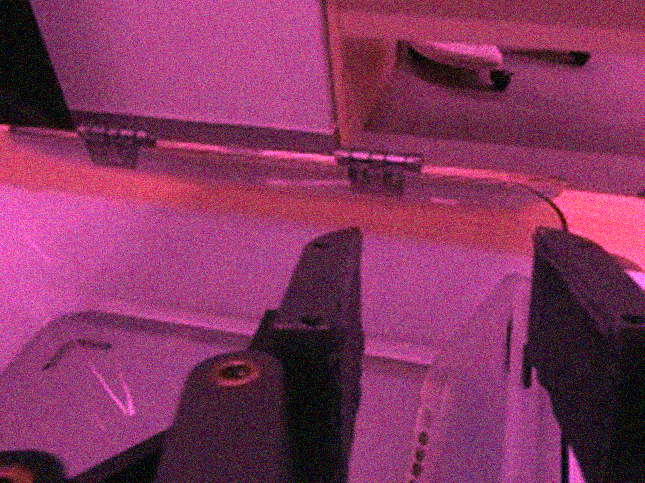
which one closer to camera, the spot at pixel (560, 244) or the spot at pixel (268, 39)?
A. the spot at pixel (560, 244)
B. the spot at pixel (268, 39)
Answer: A
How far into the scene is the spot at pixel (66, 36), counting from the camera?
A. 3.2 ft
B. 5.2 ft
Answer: B
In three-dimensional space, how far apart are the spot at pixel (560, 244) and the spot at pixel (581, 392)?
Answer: 0.1 ft
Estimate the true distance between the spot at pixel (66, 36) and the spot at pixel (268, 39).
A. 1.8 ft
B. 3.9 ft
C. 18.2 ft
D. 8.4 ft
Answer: A
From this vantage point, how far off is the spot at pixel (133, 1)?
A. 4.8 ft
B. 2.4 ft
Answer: A
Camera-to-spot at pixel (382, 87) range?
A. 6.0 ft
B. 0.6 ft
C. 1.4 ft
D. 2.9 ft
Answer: A
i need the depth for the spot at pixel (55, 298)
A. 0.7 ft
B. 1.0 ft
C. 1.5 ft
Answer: B
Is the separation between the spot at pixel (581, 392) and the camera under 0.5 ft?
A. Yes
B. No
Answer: A
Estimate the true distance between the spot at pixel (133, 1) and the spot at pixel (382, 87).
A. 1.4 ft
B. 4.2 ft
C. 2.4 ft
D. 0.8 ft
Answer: C
